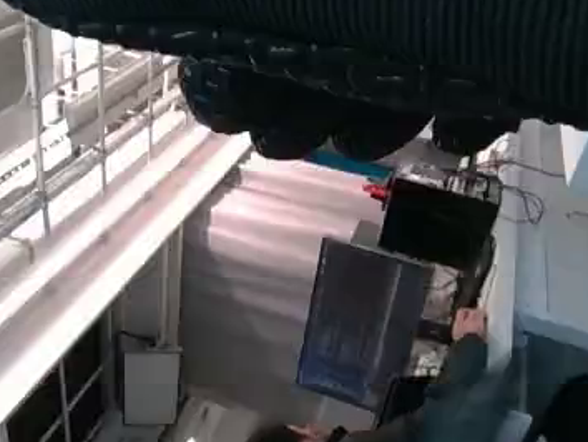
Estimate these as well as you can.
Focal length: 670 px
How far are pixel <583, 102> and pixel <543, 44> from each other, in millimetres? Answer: 6mm.
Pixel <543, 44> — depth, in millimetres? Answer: 58mm.
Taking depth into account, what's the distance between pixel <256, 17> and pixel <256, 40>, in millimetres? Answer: 3mm.
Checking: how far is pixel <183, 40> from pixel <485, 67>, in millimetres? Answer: 33mm.
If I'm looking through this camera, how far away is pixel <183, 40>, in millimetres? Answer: 74mm.
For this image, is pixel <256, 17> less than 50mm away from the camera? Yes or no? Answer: No.
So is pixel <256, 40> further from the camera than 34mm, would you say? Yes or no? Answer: Yes.
